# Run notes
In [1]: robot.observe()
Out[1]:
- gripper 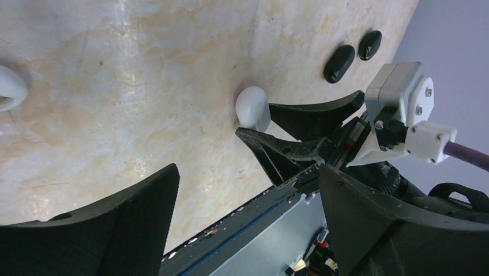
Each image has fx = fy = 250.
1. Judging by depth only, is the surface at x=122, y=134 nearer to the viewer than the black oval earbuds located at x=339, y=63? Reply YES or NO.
YES
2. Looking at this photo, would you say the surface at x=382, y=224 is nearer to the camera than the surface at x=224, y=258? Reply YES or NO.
YES
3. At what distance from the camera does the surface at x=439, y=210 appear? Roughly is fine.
18 centimeters
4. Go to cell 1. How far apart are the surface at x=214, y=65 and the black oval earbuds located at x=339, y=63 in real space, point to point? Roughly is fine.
23 centimeters
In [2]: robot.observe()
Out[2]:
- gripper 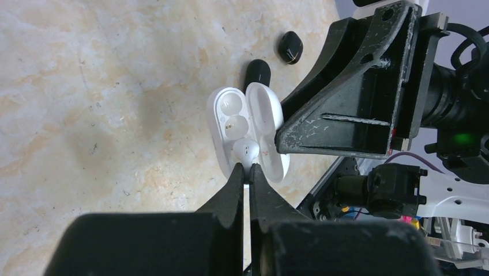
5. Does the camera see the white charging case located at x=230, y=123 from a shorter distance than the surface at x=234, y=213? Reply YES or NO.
NO
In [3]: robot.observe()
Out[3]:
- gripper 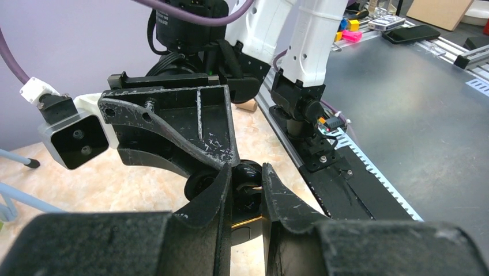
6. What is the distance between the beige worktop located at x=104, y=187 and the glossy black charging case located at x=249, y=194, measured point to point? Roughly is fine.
46 centimeters
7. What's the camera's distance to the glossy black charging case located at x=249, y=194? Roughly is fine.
14 centimeters
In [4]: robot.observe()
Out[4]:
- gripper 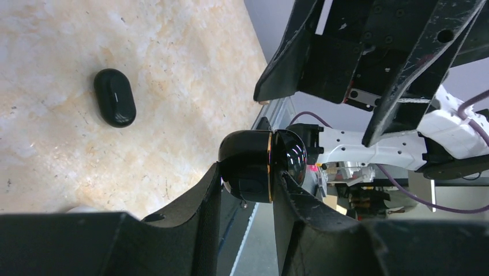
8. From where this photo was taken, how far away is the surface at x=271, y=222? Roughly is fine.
62 centimeters
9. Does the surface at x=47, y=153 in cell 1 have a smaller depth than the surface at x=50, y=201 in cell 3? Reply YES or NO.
YES
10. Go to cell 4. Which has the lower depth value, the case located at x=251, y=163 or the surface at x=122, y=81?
the case located at x=251, y=163
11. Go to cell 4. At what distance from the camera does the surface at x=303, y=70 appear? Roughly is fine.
21 centimeters
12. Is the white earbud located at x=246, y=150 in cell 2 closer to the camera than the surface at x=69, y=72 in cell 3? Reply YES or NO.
YES
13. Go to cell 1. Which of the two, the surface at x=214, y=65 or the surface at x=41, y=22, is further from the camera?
the surface at x=214, y=65
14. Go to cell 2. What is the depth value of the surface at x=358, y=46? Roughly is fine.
19 centimeters
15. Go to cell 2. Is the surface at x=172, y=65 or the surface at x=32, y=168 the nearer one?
the surface at x=32, y=168
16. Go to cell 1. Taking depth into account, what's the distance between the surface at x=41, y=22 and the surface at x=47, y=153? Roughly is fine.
8 centimeters
